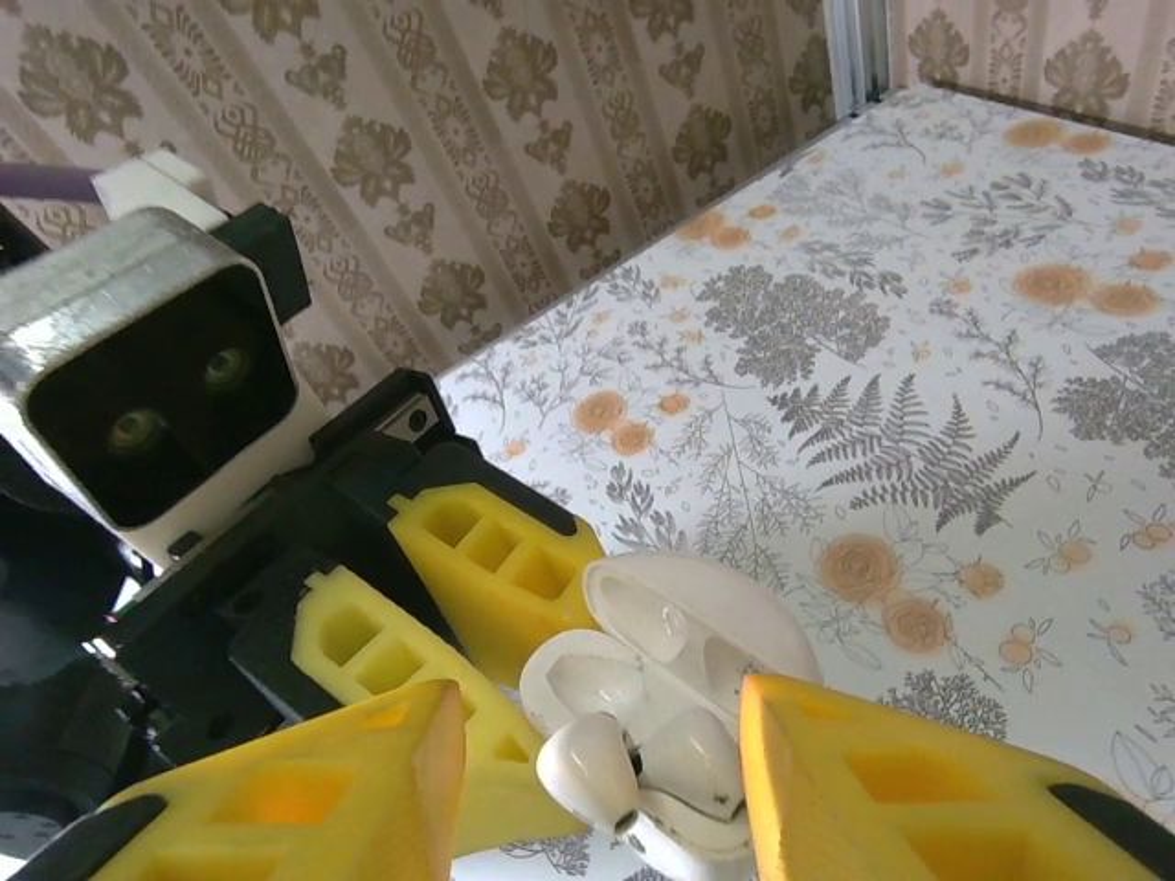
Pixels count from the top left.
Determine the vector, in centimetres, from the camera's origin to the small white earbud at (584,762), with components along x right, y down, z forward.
[-0.1, 4.7, 10.4]
